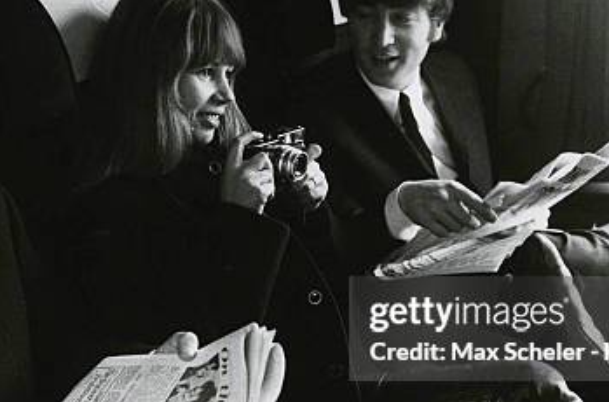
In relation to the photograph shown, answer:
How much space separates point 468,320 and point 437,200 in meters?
0.13

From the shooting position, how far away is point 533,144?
1093 mm

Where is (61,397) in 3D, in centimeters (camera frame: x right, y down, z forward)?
(-24, 19, 94)

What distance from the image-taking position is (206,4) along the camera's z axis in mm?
975

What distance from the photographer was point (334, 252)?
1039mm

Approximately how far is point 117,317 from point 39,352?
0.27 feet

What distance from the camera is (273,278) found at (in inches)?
39.4

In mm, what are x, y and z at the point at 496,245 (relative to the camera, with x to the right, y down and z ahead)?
(206, 48, 1075)

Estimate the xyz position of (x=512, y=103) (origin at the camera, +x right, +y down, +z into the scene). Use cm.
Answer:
(23, -11, 110)

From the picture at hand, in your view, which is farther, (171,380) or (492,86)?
(492,86)

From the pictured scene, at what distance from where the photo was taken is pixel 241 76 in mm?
1002

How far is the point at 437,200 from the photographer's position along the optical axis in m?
1.07

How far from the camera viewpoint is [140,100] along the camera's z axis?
0.95 metres

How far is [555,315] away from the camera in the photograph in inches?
42.9

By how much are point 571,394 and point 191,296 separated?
1.38 feet

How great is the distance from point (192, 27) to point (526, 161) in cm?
40

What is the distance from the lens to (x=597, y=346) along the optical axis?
1087 millimetres

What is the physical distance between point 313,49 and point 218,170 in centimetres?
17

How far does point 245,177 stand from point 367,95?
0.17m
